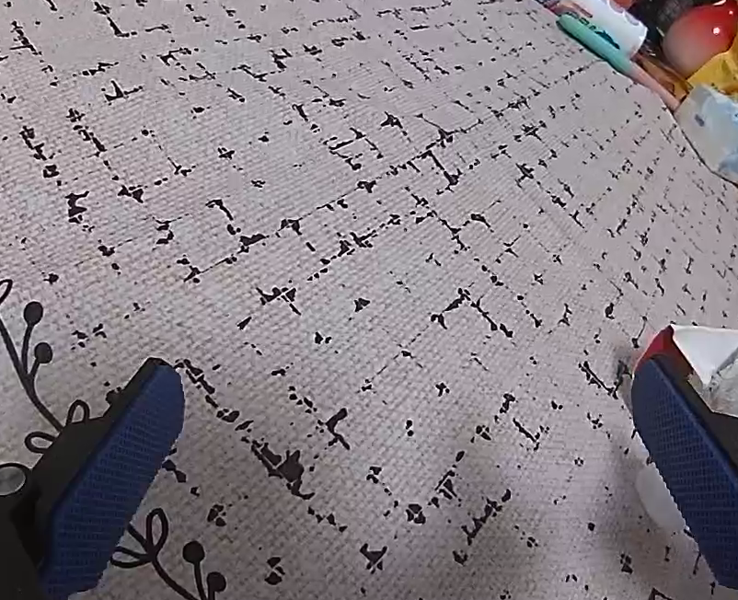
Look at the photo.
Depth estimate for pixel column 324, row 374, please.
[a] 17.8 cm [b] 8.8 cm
a
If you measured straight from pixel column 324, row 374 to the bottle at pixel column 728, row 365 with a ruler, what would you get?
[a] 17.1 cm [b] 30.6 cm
a
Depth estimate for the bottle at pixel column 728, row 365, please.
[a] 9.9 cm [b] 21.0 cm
b
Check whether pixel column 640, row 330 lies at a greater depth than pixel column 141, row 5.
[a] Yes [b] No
a
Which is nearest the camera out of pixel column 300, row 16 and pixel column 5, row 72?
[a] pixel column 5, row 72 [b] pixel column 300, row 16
a
